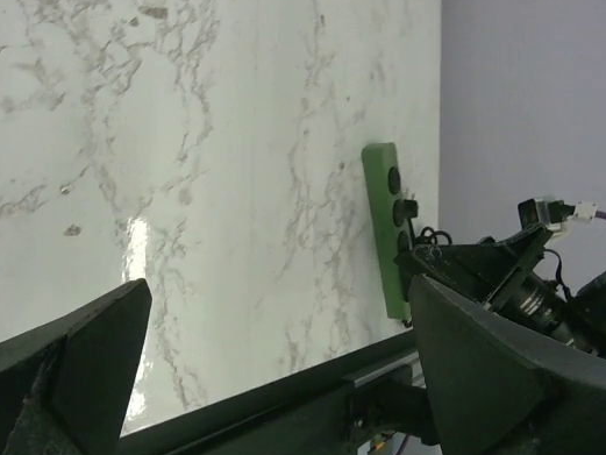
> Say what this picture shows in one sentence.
A gripper's camera looks over a white marble-patterned surface with a long green strip with round black spots on it and black machinery at the right.
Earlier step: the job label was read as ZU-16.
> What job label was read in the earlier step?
The job label was ZU-16.
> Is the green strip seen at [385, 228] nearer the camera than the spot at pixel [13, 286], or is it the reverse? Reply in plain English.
The spot at pixel [13, 286], by the look of it.
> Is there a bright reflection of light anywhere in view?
Yes, there is a bright reflection on the left side.
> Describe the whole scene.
A white surface with grey-brown marbling fills most of the view, and a long green strip with round black spots lies near its right edge. Black mechanical equipment with cables reaches in from the right, next to the strip. Dark gripper fingers show in the two lower corners, with a plain grey area at the upper right.
